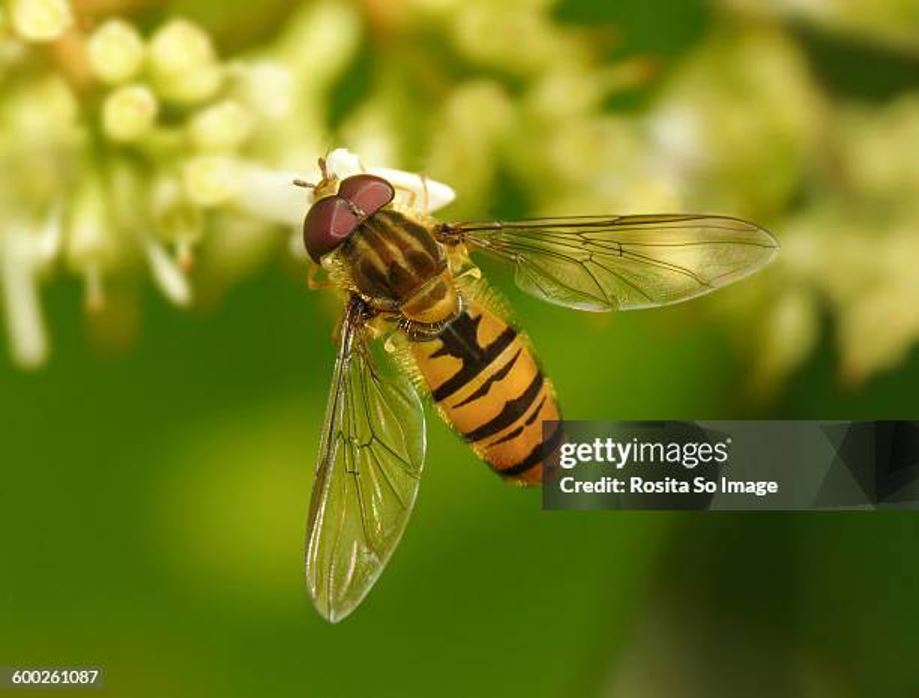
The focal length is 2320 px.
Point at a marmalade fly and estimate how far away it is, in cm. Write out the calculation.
Location: (461, 344)
Endpoints: (308, 529), (732, 218)
Apparent size = √((732 - 308)² + (529 - 218)²) = 526 px
Physical size ≈ 1.4 cm
Distance from the camera = focal length · physical size / apparent size = 2320 · 1.4 / 526 = 6.2 cm
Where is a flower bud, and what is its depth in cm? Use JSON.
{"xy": [90, 230], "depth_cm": 6.6}
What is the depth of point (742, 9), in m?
0.074
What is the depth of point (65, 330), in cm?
7.2
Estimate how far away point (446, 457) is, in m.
0.073
